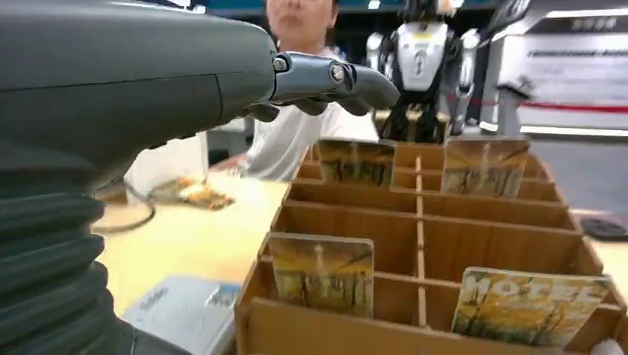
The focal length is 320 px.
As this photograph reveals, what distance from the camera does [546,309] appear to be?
0.14m

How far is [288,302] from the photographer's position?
0.595 feet

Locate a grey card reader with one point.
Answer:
(185, 313)

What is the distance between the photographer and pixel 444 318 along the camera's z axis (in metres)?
0.18

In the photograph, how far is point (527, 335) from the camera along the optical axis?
0.491 ft

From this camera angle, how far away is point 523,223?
0.22 meters

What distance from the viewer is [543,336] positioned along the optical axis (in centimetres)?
14.8
